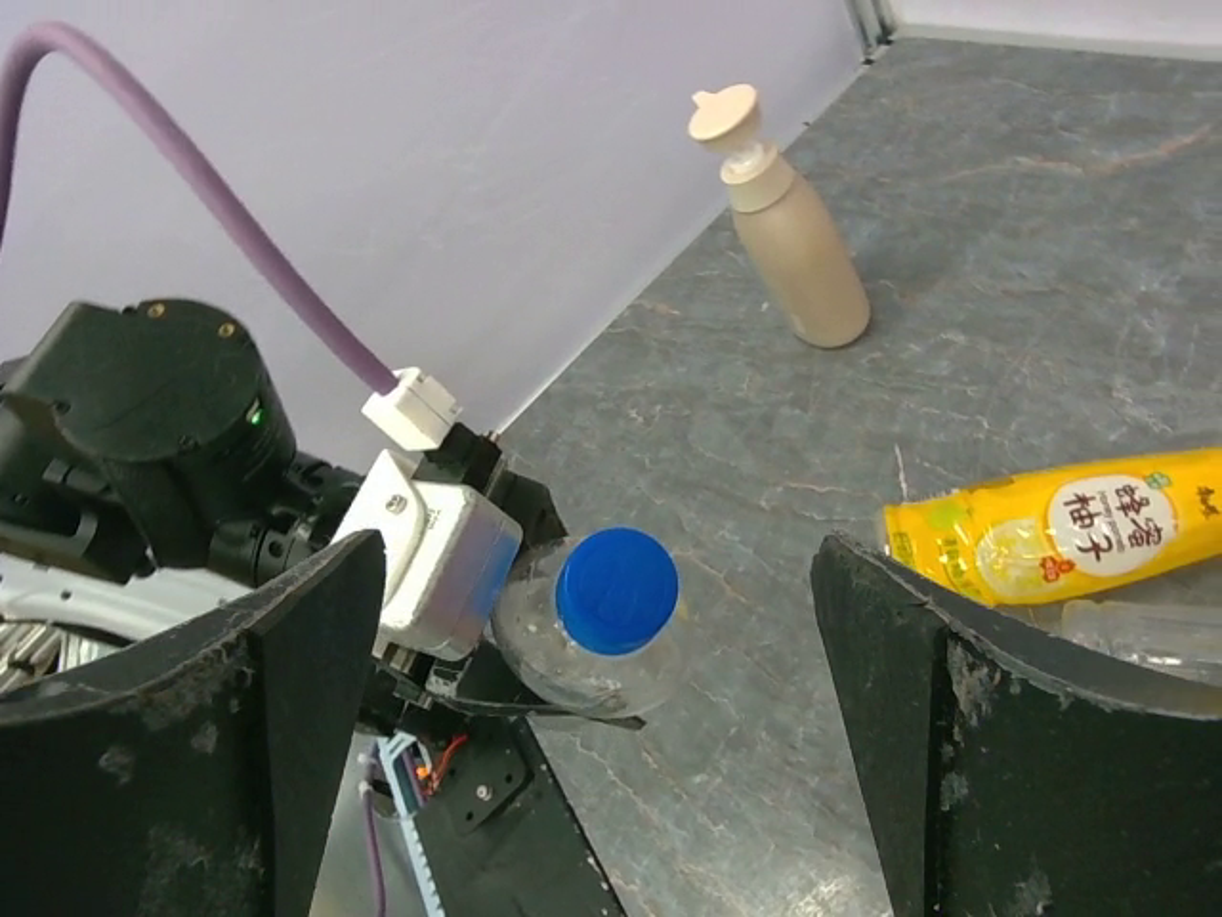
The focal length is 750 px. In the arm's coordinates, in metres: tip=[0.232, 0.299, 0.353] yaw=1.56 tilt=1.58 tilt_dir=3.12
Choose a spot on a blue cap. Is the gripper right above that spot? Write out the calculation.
Blue cap: at (617, 583)
Where the gripper would land: (966, 864)
Gap right in the picture ≈ -0.015 m
Gap up in the picture ≈ 0.014 m
Picture right, in the arm's axes = (cos(yaw), sin(yaw)) = (cos(1.56), sin(1.56)) = (0.011, 1.000)
Picture up, in the arm's axes = (-sin(yaw), cos(yaw)) = (-1.000, 0.011)
Move = gap right * picture right + gap up * picture up = -0.015 * (0.011, 1.000) + 0.014 * (-1.000, 0.011) = (-0.014, -0.015) m
Target = tip + move = (0.232, 0.299) + (-0.014, -0.015) = (0.218, 0.284) m
Distance to move = sqrt((-0.014)^2 + (-0.015)^2) = 0.021 m
Lined up (within 0.02 m)? 0.021 >= 0.02, so no
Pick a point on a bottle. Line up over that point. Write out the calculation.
Bottle: at (795, 247)
Where the gripper would land: (966, 864)
Gap right in the picture ≈ 0.022 m (as if seen from straight overhead; perspective puts the point's pixel left of the landing spot)
Gap up in the picture ≈ 0.363 m
Picture right, in the arm's axes = (cos(yaw), sin(yaw)) = (cos(1.56), sin(1.56)) = (0.011, 1.000)
Picture up, in the arm's axes = (-sin(yaw), cos(yaw)) = (-1.000, 0.011)
Move = gap right * picture right + gap up * picture up = 0.022 * (0.011, 1.000) + 0.363 * (-1.000, 0.011) = (-0.363, 0.026) m
Target = tip + move = (0.232, 0.299) + (-0.363, 0.026) = (-0.131, 0.325) m
Distance to move = sqrt((-0.363)^2 + 0.026^2) = 0.364 m
Lined up to begin with (within 0.02 m)? 0.364 >= 0.02, so no
